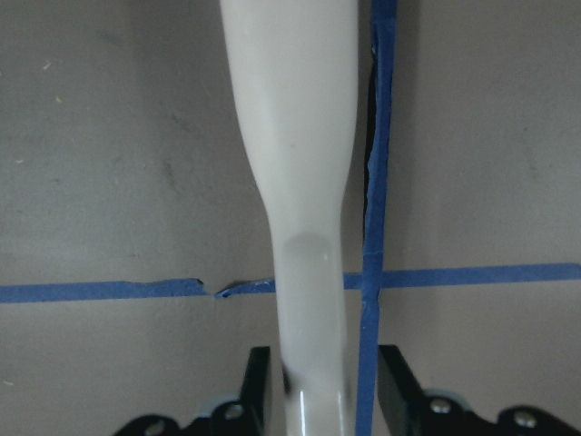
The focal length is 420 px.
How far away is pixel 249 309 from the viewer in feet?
0.705

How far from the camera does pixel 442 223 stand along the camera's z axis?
19.9cm

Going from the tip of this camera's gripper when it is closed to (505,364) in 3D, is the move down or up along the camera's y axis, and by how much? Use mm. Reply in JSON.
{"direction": "down", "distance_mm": 23}

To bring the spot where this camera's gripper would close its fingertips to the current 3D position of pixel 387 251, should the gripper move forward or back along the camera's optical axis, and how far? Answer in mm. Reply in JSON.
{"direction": "forward", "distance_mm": 43}

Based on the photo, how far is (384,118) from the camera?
17.8cm

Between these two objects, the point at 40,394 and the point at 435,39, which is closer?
the point at 435,39

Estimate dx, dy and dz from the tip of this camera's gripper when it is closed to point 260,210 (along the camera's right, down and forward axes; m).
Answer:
(-0.026, -0.062, 0.033)

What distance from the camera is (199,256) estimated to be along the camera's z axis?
0.203m

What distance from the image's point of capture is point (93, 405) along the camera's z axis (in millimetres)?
237

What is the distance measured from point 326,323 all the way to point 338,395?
24 mm

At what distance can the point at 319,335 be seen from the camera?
0.136 metres

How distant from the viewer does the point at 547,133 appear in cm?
18.4

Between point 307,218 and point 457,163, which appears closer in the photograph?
point 307,218

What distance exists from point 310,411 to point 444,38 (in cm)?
14.8

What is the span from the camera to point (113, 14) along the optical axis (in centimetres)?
16.1

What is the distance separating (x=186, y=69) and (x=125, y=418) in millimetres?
196

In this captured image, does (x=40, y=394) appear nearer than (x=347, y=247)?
No

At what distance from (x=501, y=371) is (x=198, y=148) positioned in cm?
20.4

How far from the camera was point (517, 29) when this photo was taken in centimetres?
16.7

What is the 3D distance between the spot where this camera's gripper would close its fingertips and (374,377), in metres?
0.087

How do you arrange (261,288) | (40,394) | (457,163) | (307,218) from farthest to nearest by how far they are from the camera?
(40,394) → (261,288) → (457,163) → (307,218)

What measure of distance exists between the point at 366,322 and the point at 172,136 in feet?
0.433

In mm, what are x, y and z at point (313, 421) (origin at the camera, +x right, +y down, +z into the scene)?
(7, 66, 137)

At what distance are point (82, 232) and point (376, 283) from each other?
14.3 centimetres

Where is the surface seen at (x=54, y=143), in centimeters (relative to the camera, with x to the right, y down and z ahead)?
(-10.1, -3.3, 18.0)

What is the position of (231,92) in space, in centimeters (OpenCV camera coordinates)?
(-2.5, -5.2, 17.3)

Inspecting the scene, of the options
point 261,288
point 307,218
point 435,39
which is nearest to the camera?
point 307,218
